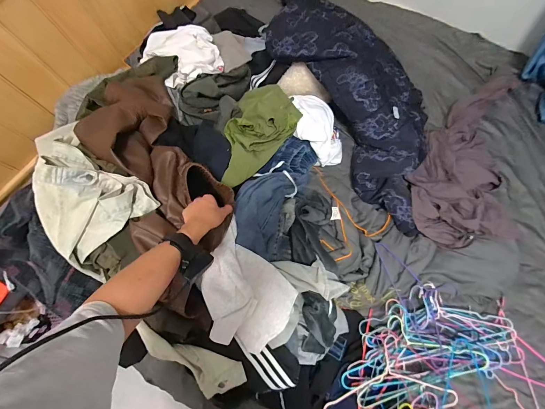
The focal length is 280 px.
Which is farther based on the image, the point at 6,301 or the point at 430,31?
the point at 430,31

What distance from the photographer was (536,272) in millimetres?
886

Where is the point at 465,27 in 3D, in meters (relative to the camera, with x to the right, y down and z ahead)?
(0.866, -0.797, 1.236)

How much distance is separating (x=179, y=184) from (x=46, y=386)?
581mm

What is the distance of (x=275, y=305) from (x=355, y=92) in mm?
702

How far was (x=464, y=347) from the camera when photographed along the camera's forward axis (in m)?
0.80

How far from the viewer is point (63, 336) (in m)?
0.28

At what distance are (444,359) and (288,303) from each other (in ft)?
1.64

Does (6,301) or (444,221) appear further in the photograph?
(6,301)

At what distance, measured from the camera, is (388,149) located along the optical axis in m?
0.94

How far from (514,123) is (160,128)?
132.4cm

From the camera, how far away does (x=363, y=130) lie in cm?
93.9

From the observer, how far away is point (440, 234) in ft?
2.84

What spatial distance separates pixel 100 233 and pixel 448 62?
4.769ft

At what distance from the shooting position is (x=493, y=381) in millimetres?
817

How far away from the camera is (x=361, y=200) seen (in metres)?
0.99

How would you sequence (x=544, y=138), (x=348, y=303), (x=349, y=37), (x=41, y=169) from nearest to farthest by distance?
(x=41, y=169) → (x=348, y=303) → (x=349, y=37) → (x=544, y=138)

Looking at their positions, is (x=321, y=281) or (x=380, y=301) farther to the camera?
(x=380, y=301)

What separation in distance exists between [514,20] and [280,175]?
1123mm

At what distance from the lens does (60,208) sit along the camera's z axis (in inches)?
26.52

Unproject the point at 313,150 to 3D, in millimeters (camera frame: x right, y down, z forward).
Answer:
(147, -194, 982)

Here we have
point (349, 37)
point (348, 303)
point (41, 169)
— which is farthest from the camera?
point (349, 37)

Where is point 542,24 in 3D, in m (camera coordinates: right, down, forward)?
(0.969, -0.645, 0.990)
